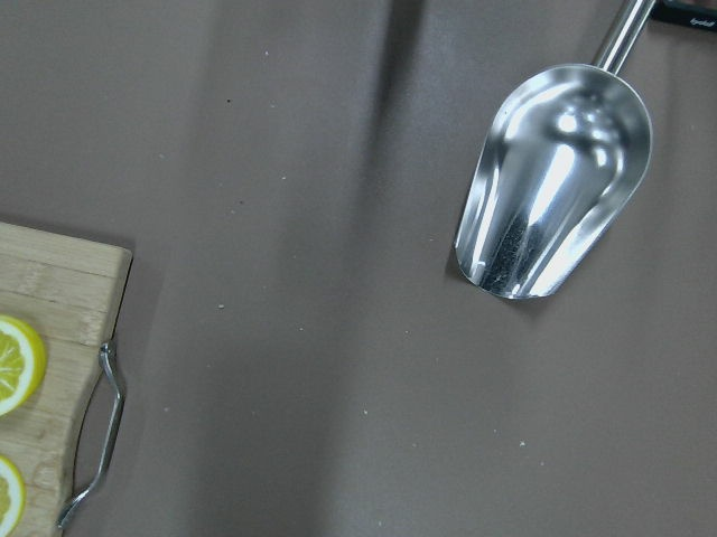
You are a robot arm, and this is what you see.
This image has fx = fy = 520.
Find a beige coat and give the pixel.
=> no beige coat visible
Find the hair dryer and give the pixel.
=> no hair dryer visible
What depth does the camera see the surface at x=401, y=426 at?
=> 34cm
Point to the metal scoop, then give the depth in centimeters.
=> x=555, y=185, 33cm
